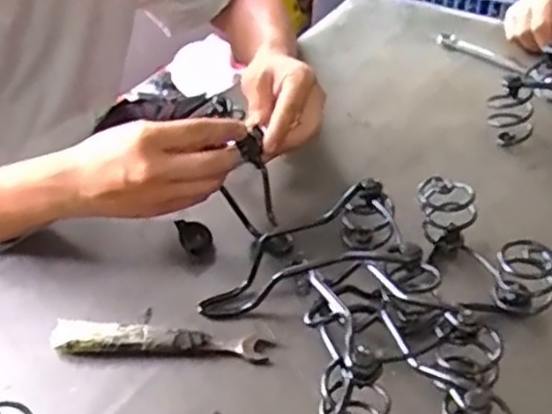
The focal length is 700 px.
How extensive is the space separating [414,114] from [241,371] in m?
0.38

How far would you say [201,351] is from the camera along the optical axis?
534 millimetres

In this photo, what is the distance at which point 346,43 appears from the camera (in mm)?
925

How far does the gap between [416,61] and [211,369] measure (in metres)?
0.51

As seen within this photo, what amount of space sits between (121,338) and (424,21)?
62.7 centimetres

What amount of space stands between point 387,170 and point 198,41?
31.87 inches

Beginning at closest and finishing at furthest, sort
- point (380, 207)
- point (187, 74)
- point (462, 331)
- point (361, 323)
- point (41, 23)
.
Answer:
1. point (462, 331)
2. point (361, 323)
3. point (380, 207)
4. point (41, 23)
5. point (187, 74)

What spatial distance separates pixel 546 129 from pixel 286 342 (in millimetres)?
369

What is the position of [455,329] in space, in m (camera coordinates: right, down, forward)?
(0.118, 0.081, 0.470)

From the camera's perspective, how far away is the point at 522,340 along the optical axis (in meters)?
0.53

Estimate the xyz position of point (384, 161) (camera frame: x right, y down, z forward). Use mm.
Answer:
(109, -46, 709)

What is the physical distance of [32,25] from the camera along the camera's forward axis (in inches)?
33.31

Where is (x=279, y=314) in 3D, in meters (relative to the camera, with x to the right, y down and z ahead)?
(0.003, 0.085, 0.564)

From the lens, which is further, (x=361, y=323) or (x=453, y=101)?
(x=453, y=101)

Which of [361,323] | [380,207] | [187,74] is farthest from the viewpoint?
[187,74]

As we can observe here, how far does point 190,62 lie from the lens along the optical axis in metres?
1.40

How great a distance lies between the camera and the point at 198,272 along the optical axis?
603mm

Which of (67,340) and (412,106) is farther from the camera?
(412,106)

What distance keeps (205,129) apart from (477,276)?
263 millimetres

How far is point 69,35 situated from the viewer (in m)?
0.89

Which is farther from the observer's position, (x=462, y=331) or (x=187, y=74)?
(x=187, y=74)

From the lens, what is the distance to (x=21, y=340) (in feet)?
1.84

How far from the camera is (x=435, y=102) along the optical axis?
0.78 metres
